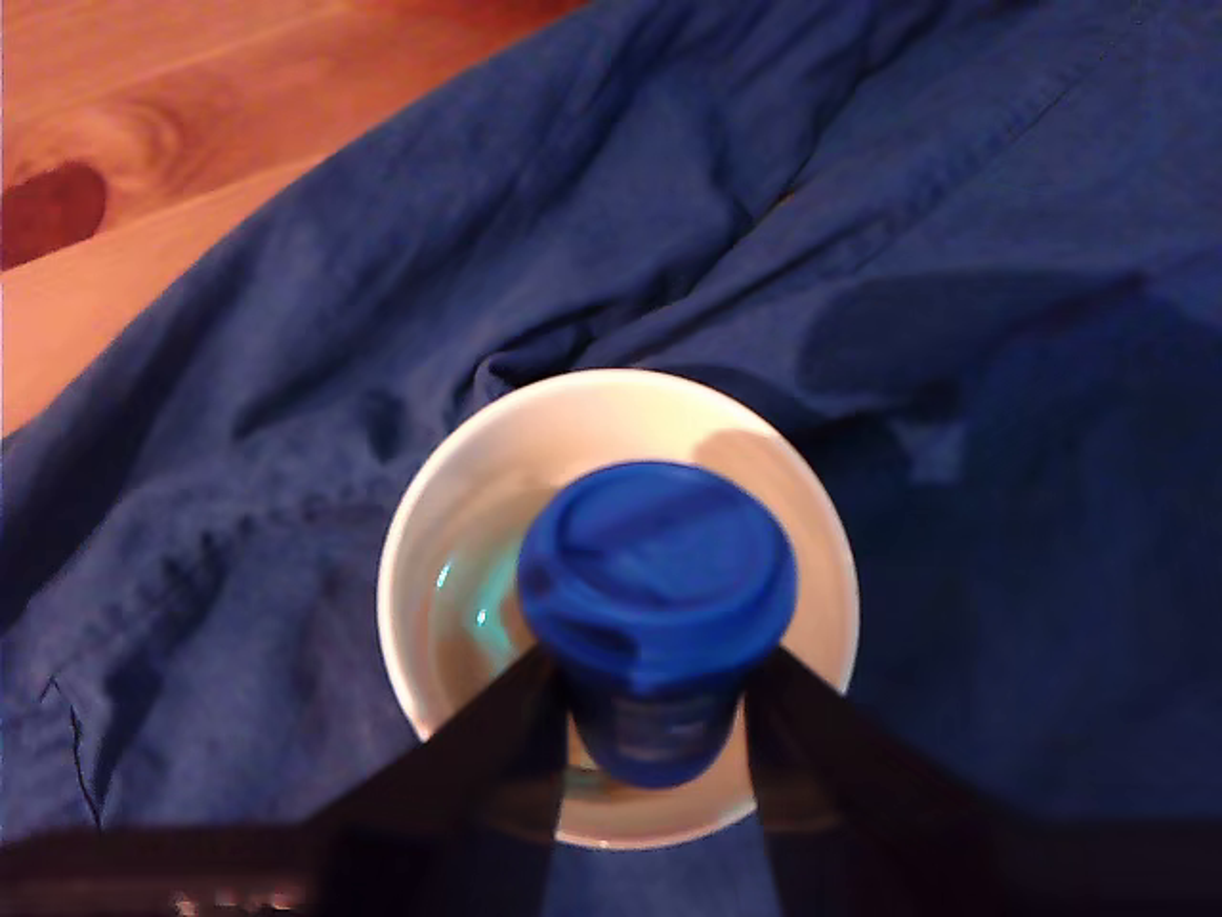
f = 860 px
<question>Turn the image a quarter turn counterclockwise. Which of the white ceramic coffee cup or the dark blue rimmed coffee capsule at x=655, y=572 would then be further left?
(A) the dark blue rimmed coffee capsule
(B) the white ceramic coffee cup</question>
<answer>(B)</answer>
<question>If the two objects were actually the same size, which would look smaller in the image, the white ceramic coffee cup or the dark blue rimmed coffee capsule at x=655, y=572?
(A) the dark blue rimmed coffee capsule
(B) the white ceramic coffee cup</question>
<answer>(B)</answer>
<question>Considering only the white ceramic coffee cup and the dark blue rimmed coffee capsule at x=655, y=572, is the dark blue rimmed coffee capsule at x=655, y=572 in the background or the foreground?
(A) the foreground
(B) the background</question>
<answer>(A)</answer>
